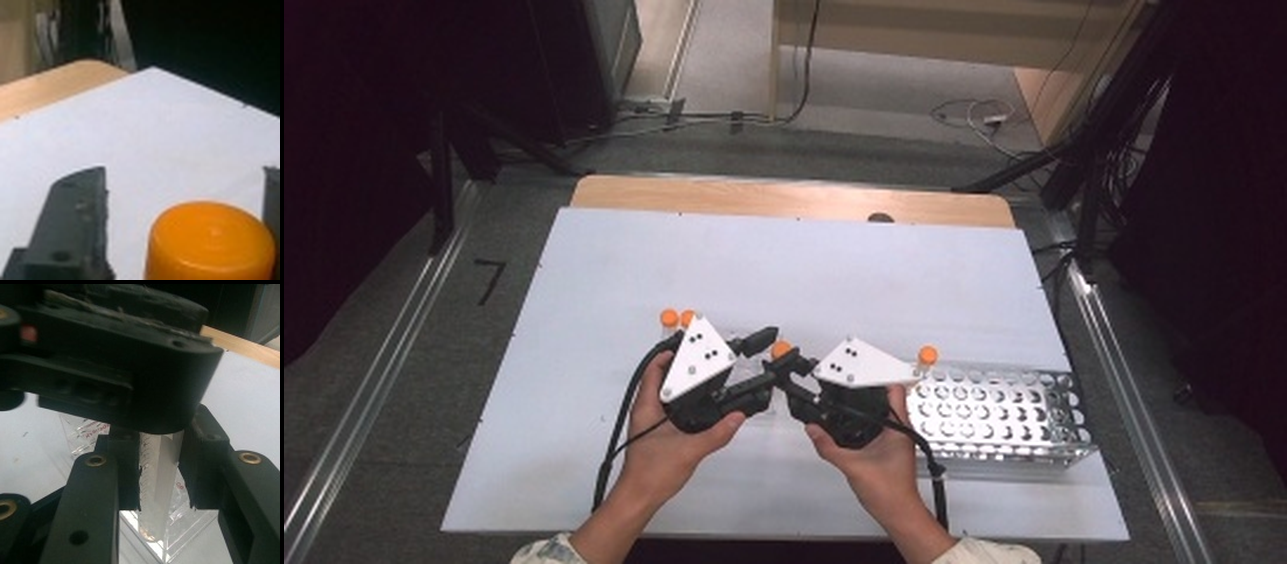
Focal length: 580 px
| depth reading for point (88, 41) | 1.64 meters |
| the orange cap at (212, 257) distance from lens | 0.09 meters |
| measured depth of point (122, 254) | 0.38 meters |
